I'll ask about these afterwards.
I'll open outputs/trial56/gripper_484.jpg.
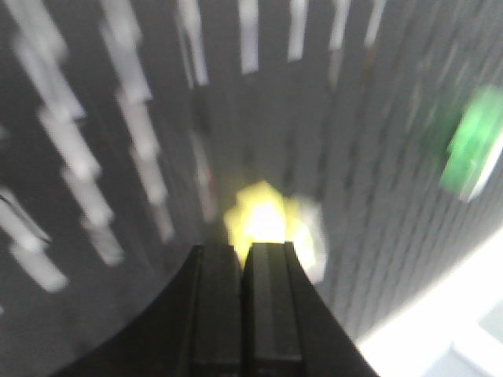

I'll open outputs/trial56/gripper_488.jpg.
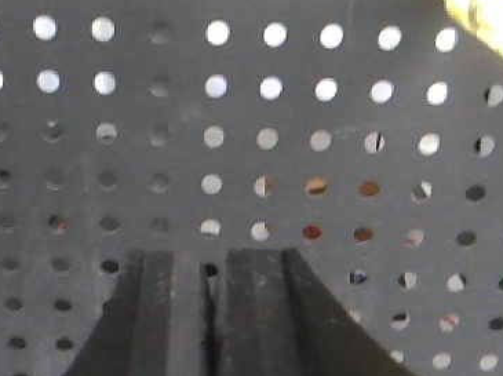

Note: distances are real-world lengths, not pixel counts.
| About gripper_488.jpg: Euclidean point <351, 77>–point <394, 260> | 0.063 m |
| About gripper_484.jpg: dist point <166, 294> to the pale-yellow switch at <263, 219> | 0.074 m |
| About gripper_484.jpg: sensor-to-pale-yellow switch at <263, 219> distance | 0.153 m |
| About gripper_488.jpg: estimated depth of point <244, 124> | 0.197 m |
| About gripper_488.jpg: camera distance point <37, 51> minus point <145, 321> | 0.093 m |
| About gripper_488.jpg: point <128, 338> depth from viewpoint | 0.088 m |
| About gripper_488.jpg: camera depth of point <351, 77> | 0.192 m |
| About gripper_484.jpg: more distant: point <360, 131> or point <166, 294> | Point <360, 131> |
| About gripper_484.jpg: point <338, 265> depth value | 0.205 m |
